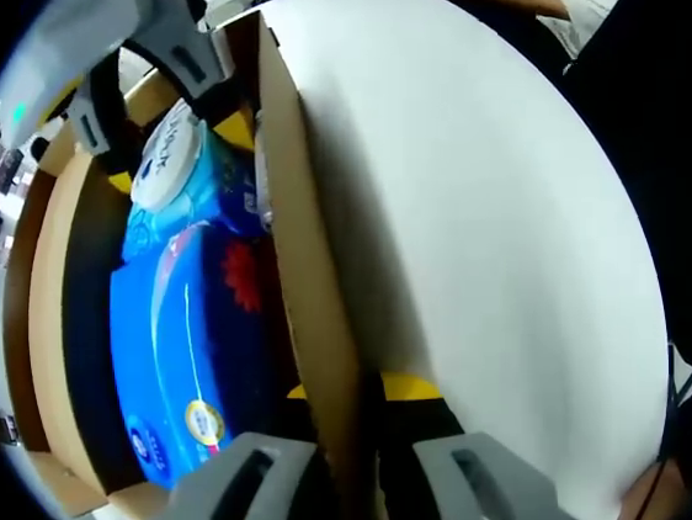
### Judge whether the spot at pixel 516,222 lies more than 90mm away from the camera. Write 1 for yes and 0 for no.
1

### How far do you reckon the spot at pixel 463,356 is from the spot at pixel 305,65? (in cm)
Estimated: 29.1cm.

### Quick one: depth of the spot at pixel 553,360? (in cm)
Roughly 10.6cm.

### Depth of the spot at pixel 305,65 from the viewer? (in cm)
Roughly 21.4cm.

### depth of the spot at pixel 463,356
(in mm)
It's about 121mm away.

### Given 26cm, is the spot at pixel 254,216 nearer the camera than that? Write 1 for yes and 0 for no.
1

